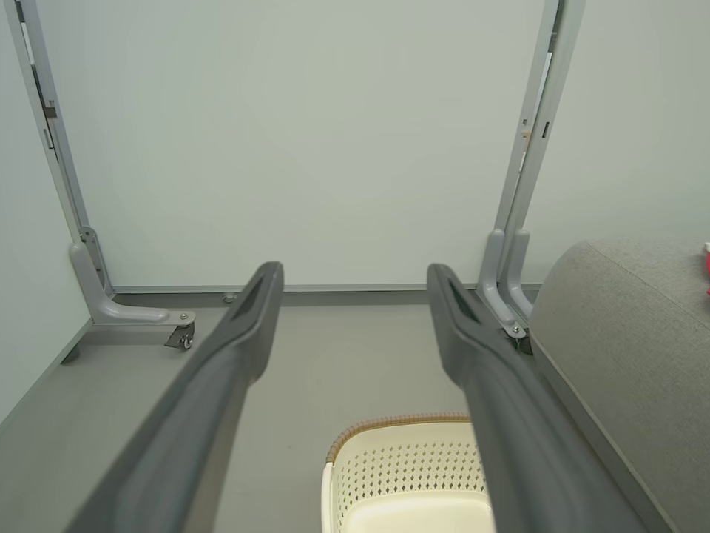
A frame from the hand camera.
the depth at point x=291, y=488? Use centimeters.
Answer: 56.7 cm.
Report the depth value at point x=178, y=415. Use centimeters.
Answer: 6.1 cm.
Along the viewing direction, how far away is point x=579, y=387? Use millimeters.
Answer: 604 mm.
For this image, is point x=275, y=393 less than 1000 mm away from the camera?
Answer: Yep.
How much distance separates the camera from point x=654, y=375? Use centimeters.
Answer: 47.3 cm.
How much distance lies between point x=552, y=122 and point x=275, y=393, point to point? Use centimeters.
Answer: 83.0 cm.
